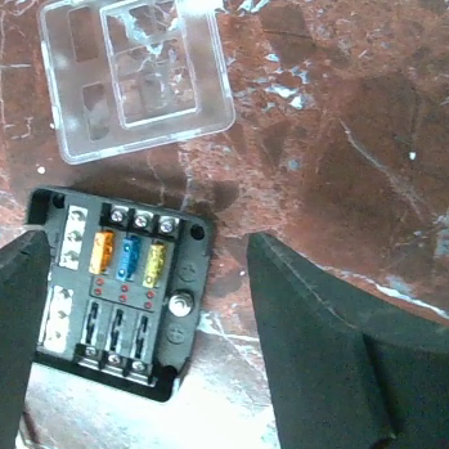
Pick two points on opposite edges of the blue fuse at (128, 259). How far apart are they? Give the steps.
Real size: about 2.1 cm
Edges: (124, 281), (133, 236)
Size in pixels = sqrt((133 - 124)^2 + (281 - 236)^2) = 46 px
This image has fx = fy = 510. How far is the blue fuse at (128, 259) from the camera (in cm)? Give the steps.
Distance from the camera = focal length * real size / size in pixels = 510 * 2.1 / 46 = 23.3 cm
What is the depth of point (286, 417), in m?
0.108
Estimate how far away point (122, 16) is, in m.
0.245
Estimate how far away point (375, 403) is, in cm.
6.4
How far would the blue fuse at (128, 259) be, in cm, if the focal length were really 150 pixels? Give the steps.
Distance from the camera = focal length * real size / size in pixels = 150 * 2.1 / 46 = 6.8 cm
